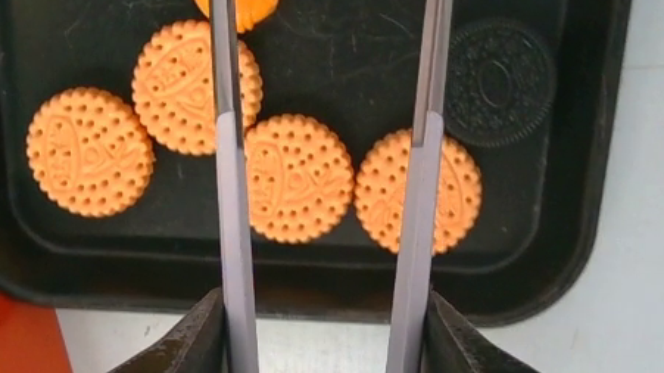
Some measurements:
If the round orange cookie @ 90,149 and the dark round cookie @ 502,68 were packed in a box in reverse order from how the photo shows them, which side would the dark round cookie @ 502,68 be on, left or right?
left
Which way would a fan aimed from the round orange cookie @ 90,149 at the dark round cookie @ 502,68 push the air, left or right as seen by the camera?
right
